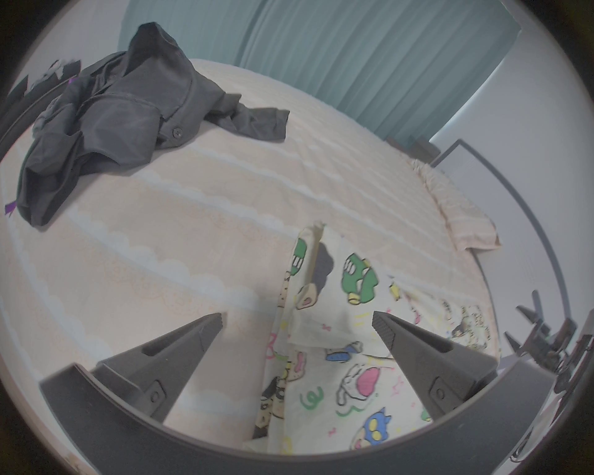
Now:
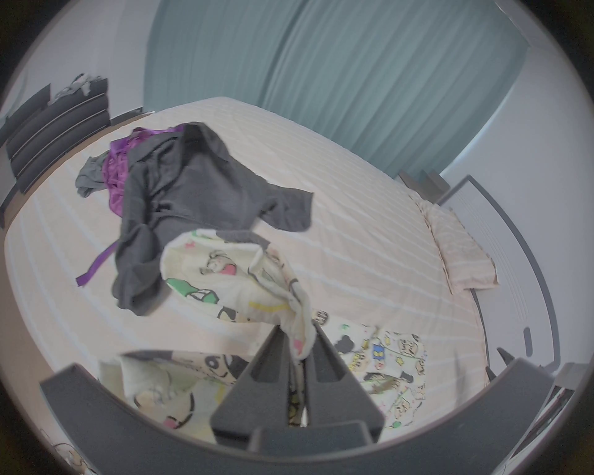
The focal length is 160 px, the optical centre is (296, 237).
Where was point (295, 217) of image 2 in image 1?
[264, 126]
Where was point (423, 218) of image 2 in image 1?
[416, 175]
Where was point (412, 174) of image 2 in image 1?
[400, 140]
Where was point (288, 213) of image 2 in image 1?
[254, 123]
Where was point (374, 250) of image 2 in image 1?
[371, 181]
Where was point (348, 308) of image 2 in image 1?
[348, 234]
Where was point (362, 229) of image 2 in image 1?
[354, 160]
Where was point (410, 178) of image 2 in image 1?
[398, 144]
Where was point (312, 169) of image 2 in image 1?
[290, 105]
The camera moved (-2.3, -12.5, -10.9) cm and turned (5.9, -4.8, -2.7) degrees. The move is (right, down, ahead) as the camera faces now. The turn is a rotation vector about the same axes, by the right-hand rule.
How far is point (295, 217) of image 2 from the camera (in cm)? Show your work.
Match in image 1: (264, 126)
Lens distortion: too large to triangulate
Depth ~ 37.4 cm
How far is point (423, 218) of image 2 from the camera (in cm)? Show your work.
Match in image 1: (416, 175)
Lens distortion: too large to triangulate
Depth ~ 82.3 cm
